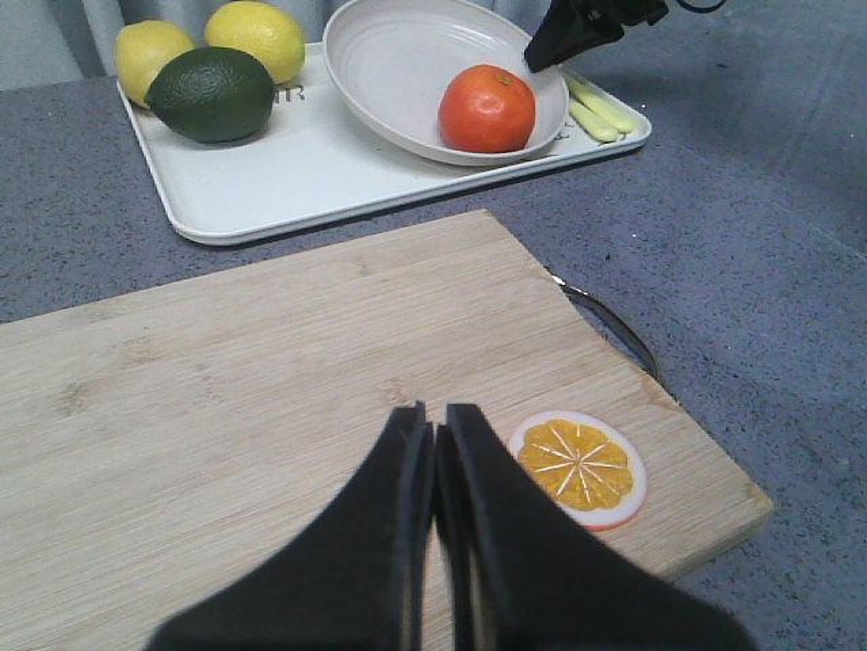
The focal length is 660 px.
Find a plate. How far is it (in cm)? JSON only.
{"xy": [396, 53], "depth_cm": 56.5}
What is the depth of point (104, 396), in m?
0.300
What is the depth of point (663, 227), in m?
0.455
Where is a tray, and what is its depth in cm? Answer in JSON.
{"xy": [317, 170], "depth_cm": 47.9}
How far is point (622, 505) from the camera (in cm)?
27.0
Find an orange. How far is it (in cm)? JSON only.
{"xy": [485, 115], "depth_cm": 46.2}
